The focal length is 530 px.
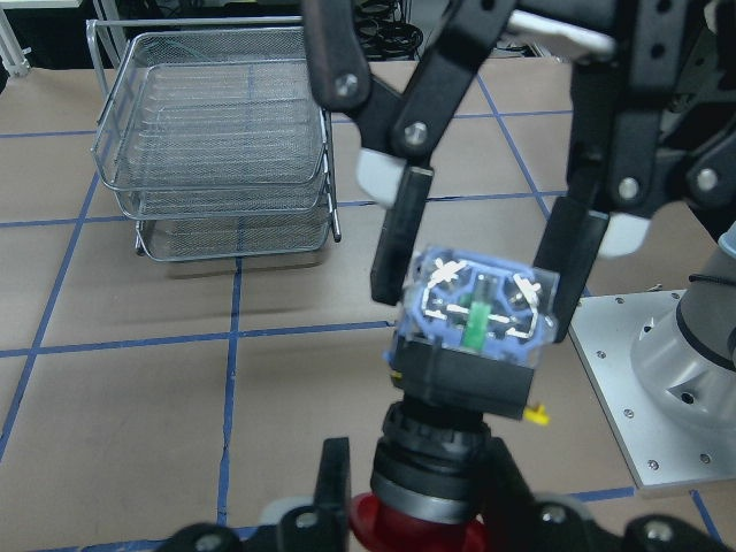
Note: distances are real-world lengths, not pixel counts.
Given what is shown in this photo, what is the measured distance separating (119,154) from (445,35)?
0.67 meters

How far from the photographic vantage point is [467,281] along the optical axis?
0.12m

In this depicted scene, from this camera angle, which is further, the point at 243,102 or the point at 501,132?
the point at 501,132

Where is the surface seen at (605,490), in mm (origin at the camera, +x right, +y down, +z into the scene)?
(244, 227, 558)

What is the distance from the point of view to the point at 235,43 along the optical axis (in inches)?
32.88

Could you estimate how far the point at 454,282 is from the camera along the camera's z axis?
12.3 cm

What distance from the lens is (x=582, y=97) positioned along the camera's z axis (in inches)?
5.69

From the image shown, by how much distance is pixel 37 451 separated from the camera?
563 millimetres

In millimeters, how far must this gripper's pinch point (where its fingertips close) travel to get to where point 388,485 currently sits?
37

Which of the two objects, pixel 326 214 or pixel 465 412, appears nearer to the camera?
pixel 465 412

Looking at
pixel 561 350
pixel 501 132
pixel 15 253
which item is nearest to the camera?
pixel 561 350

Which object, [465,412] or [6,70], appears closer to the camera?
[465,412]

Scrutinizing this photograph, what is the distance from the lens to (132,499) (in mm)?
534

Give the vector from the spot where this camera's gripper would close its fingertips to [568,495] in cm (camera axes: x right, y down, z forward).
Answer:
(19.1, 17.0, 39.2)

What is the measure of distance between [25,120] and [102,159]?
0.43 meters

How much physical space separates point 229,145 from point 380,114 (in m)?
0.71

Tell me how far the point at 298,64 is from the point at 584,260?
0.81m

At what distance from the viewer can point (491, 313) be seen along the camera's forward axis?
124 millimetres

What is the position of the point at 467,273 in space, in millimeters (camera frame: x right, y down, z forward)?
(22, 0, 124)

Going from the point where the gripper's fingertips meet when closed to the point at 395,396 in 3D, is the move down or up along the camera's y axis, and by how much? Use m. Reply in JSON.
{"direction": "down", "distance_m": 0.084}

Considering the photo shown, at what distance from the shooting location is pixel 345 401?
616mm

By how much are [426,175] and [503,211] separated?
74.4 cm

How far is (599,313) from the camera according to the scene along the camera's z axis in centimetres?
69.4

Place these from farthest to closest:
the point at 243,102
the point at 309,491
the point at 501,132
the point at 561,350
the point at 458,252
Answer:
the point at 501,132, the point at 243,102, the point at 561,350, the point at 309,491, the point at 458,252

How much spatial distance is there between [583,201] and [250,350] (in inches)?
22.28

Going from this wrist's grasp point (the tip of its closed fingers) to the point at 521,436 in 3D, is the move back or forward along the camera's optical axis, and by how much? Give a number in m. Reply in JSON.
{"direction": "forward", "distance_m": 0.435}

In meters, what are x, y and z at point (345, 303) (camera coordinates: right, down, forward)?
(-0.037, 0.038, 0.714)
